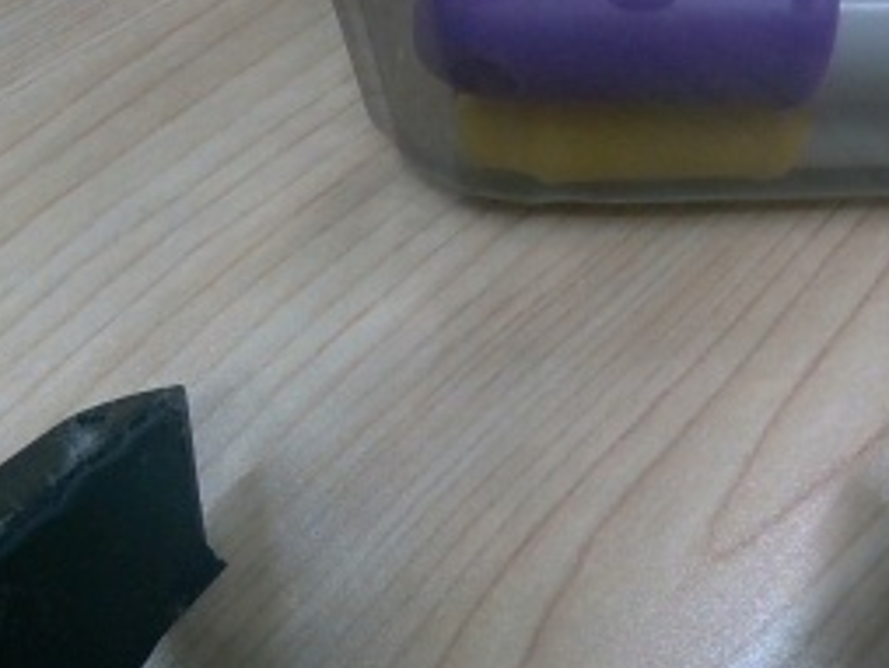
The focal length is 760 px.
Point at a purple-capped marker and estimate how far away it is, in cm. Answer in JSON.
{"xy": [533, 36], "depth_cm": 8.6}
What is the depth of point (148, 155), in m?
0.123
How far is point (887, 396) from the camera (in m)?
0.108
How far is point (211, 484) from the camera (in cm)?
10.1
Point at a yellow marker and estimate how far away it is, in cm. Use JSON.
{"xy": [558, 141], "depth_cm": 10.5}
